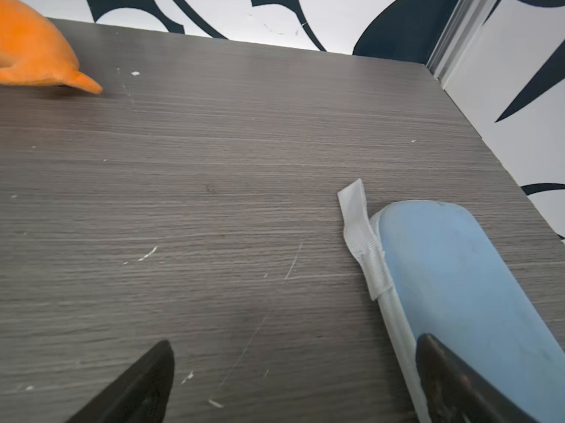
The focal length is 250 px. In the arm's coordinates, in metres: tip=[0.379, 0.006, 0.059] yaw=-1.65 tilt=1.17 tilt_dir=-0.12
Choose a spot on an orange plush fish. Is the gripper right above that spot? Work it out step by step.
Orange plush fish: pixel (7, 44)
Going straight down, the gripper lands at: (284, 369)
Error right in the image ≈ -0.230 m
Error up in the image ≈ 0.198 m
Image right, in the arm's axes = (cos(yaw), sin(yaw)) = (cos(-1.65), sin(-1.65)) = (-0.079, -0.997)
Image up, in the arm's axes = (-sin(yaw), cos(yaw)) = (0.997, -0.079)
Move = error right × image right + error up × image up = -0.230 × (-0.079, -0.997) + 0.198 × (0.997, -0.079) = (0.216, 0.214) m
Target = tip + move = (0.379, 0.006) + (0.216, 0.214) = (0.595, 0.220) m
Length of the move = √(0.216² + 0.214²) = 0.304 m
Lined up (within 0.02 m)? 0.304 ≥ 0.02, so no
